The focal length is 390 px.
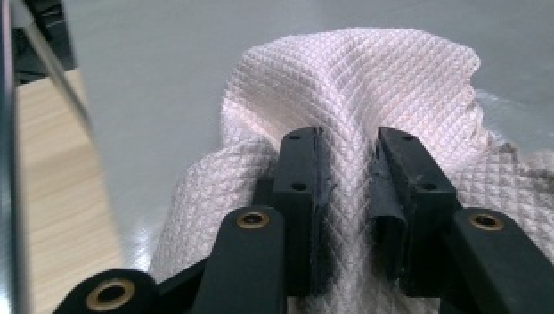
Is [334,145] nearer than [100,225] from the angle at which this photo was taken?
Yes

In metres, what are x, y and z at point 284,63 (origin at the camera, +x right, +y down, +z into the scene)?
(0.003, -0.032, 0.131)

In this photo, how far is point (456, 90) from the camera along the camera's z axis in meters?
0.132

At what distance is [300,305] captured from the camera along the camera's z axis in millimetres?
84

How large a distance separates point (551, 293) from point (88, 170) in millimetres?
398

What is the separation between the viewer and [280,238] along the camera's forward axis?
0.224ft

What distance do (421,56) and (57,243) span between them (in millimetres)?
323

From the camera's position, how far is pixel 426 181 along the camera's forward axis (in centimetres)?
7.7

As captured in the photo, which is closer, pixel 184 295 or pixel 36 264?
pixel 184 295

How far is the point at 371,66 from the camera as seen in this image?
0.431ft

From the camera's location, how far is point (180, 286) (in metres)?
0.070

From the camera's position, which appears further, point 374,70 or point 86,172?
point 86,172

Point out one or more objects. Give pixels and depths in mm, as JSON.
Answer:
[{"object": "pink cloth", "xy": [366, 90], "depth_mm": 125}]

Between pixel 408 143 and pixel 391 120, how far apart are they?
2.9cm

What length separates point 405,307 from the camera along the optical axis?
0.275 ft

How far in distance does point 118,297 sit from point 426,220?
0.056m

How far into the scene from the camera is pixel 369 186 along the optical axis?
0.307 ft

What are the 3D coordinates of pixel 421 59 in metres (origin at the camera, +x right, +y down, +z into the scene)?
(0.053, -0.036, 0.137)
